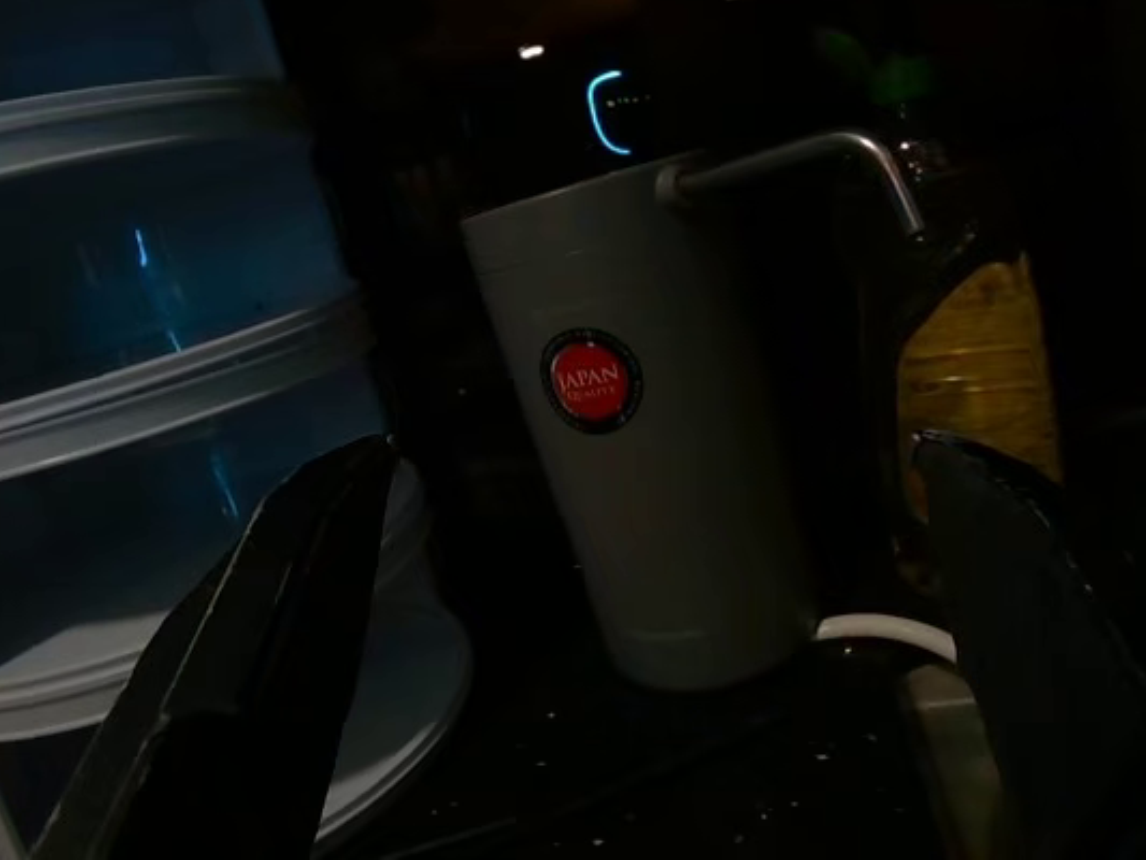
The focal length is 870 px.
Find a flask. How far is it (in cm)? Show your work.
Position in the image: (650, 433)
Edges: (575, 185), (748, 676)
Span in pixels = sqrt((748 - 575)**2 + (676 - 185)**2) = 521 px
True span ~ 23.2 cm
Depth = focal length * true span / span in pixels = 870 * 23.2 / 521 = 38.7 cm
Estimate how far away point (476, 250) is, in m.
0.386
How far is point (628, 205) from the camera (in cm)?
34.7
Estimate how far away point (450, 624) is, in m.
0.477
